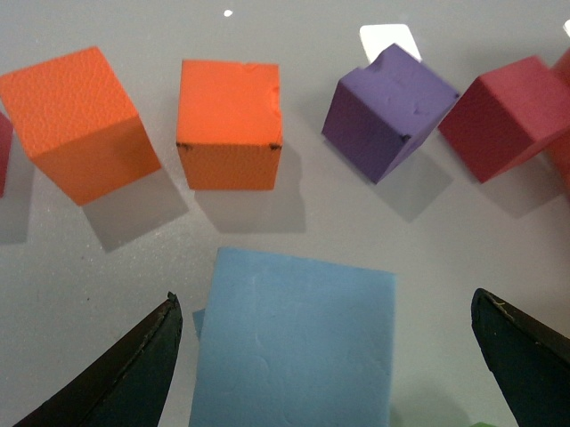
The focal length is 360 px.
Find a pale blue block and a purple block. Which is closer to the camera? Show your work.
Pale blue block: at (297, 338), depth: about 10.7 cm
Purple block: at (388, 104), depth: about 21.9 cm
Comparison: 10.7 < 21.9
Closer: pale blue block
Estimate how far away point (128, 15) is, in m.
0.28
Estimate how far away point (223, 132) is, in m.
0.19
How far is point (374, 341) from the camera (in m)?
0.11
